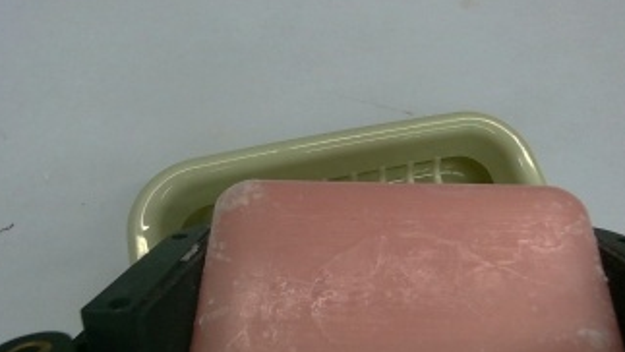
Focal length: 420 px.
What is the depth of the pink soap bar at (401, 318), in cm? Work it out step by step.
True size ≈ 6.8 cm
Endpoints: (198, 318), (614, 318)
Size in pixels = 614 - 198 = 416 px
Depth = focal length * true size / size in pixels = 420 * 6.8 / 416 = 6.9 cm
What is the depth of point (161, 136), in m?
0.155
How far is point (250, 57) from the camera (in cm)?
17.3
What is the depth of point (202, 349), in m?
0.065
